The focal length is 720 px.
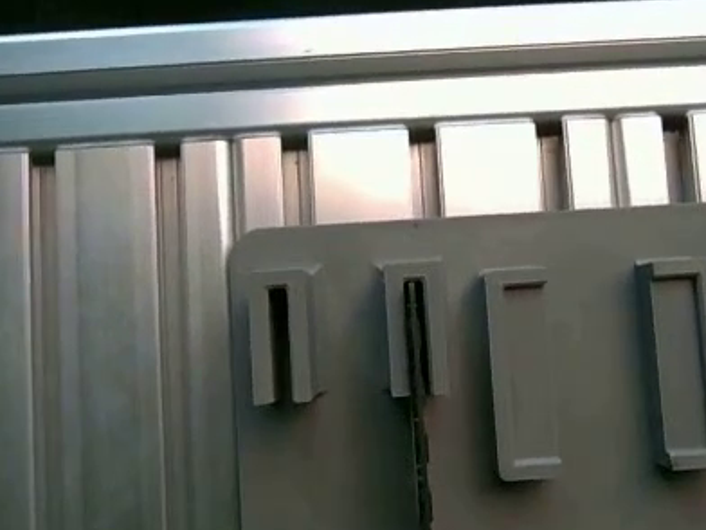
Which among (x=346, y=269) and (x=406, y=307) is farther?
(x=346, y=269)

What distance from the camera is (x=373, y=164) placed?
0.217 metres

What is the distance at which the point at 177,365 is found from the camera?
0.212 meters

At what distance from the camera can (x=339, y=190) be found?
0.216 meters

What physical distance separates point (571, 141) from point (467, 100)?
35mm

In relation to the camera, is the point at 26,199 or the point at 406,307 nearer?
the point at 406,307

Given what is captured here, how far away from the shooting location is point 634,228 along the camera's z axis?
0.210m

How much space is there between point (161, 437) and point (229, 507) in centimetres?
2.9

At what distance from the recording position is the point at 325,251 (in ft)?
0.688

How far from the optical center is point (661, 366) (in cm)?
19.9

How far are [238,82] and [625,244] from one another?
0.127 m

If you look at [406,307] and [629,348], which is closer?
[406,307]

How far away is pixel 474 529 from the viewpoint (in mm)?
205

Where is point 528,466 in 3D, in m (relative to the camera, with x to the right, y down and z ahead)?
(0.048, 0.055, 0.195)

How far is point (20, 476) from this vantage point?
211 mm

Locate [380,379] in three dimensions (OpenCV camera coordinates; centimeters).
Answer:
(0.8, 3.3, 20.8)

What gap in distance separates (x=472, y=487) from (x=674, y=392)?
2.48 inches
